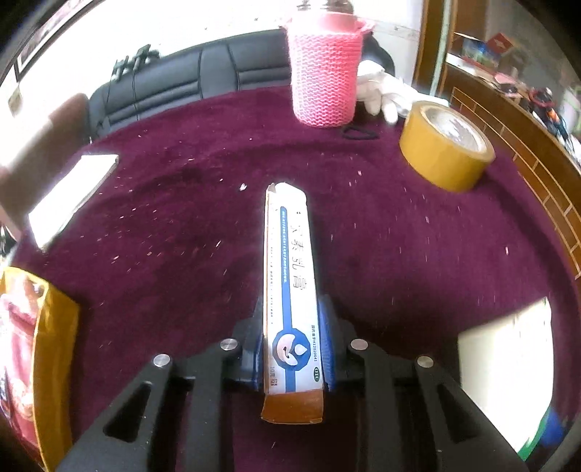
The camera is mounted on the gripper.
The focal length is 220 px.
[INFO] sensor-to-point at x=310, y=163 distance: 19.9 centimetres
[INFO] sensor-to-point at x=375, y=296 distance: 13.0 centimetres
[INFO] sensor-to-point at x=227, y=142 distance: 22.6 centimetres
